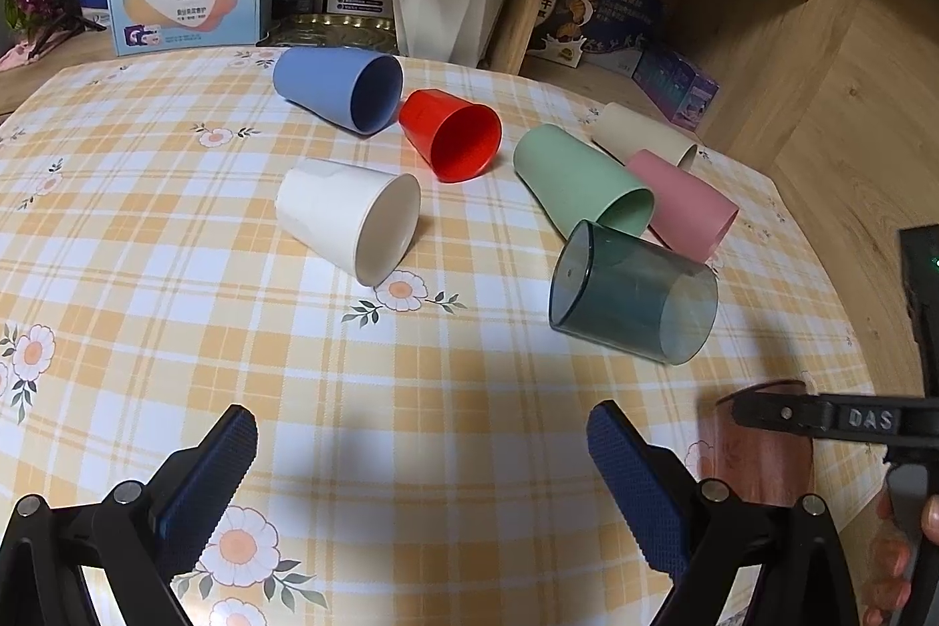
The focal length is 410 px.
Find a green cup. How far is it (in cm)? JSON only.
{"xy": [583, 188], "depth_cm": 25.0}
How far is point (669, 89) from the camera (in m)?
0.594
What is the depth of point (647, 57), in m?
0.644
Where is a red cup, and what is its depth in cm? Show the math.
Location: (453, 141)
Edge pixels: (398, 121), (497, 155)
Apparent size = sqrt((497 - 398)^2 + (155 - 121)^2) = 105 px
True size: about 8.3 cm
Distance = focal length * true size / apparent size = 410 * 8.3 / 105 = 32.4 cm
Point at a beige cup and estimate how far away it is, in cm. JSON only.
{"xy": [643, 135], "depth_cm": 34.2}
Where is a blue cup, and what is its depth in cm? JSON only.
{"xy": [339, 88], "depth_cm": 28.5}
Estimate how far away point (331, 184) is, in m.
0.206
